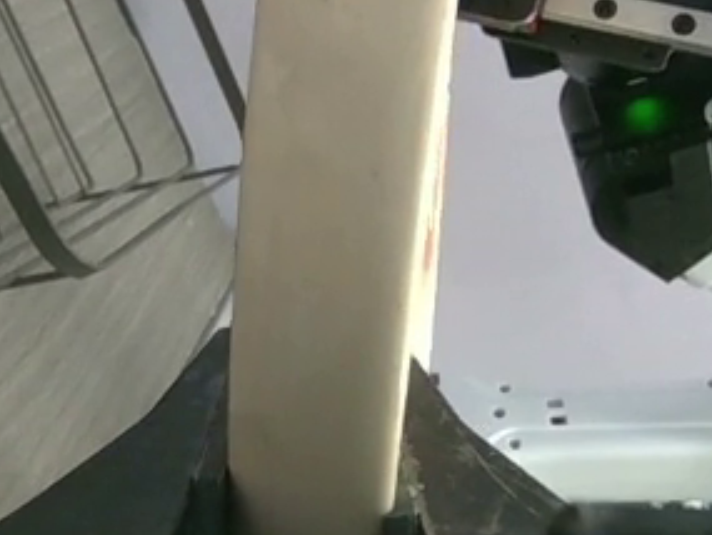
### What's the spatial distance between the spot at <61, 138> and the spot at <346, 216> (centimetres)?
55.7

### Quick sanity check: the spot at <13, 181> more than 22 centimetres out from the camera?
yep

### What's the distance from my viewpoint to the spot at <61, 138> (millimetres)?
611

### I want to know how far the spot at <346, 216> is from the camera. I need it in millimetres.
84

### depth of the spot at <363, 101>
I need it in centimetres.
8.3

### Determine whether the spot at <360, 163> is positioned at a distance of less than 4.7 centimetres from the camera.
nope

